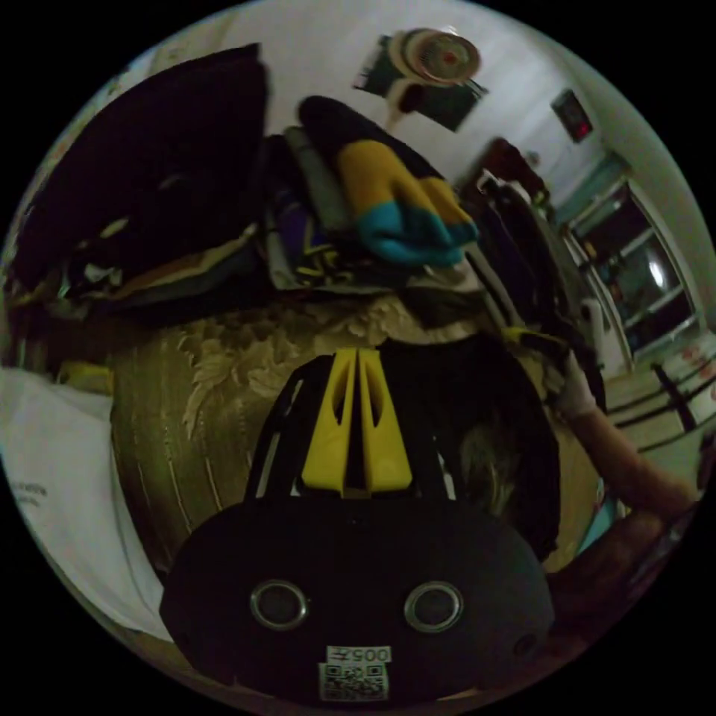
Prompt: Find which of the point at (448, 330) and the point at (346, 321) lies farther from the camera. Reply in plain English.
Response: Comparing the point at (448, 330) with the point at (346, 321), the object at greater depth is the point at (448, 330).

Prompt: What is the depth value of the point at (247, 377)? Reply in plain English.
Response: The point at (247, 377) has a depth from the camera of 12.1 in.

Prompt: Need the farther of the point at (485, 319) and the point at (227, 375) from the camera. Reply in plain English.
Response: Out of the point at (485, 319) and the point at (227, 375), the one further from the camera is the point at (485, 319).

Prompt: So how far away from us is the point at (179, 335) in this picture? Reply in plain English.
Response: The camera's distance to the point at (179, 335) comes out to 11.0 in.

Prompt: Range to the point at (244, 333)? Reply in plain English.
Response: The camera's distance to the point at (244, 333) comes out to 13.0 in.

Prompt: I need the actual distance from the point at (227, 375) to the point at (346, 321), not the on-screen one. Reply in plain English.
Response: The vector from the point at (227, 375) to the point at (346, 321) has a length of 9.5 in.

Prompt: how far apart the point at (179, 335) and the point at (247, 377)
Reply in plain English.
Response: As the crow flies, the point at (179, 335) to the point at (247, 377) is 6.0 in.

